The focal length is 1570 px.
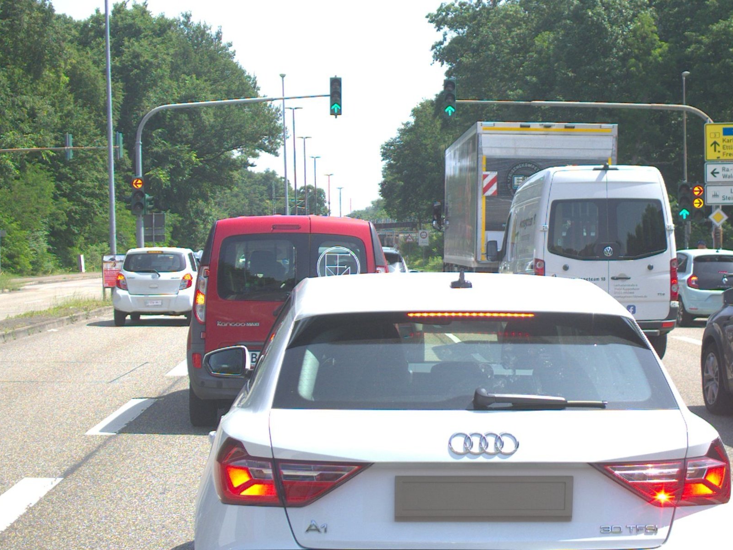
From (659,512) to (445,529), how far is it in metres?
0.62

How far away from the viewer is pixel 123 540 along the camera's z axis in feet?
26.8

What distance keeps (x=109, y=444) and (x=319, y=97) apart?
1424 inches

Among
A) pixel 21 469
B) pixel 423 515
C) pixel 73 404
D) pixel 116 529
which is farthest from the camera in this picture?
pixel 73 404

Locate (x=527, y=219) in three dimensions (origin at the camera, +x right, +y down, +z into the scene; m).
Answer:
(2.47, -0.84, 24.06)

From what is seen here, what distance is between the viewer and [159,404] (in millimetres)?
15083

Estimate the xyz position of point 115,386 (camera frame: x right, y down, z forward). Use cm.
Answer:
(-275, 121, 1720)

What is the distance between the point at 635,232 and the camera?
68.1ft

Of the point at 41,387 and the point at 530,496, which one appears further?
the point at 41,387

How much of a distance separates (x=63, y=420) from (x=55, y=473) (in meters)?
3.30

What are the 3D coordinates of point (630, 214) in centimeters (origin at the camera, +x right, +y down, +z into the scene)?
(404, -92, 2398)

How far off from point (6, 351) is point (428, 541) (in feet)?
61.9

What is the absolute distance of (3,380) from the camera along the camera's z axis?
1779cm

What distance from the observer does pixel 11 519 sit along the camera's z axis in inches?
345

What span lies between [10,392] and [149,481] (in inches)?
256

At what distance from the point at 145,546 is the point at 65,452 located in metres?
3.68

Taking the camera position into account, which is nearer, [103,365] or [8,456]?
[8,456]

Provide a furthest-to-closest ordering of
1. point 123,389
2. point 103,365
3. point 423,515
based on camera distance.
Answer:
point 103,365 → point 123,389 → point 423,515

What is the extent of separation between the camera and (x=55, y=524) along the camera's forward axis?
865 centimetres

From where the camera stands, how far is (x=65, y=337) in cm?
2608

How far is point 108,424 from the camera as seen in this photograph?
13.5m

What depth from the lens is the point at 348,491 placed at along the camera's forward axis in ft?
14.9

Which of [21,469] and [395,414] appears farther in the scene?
[21,469]
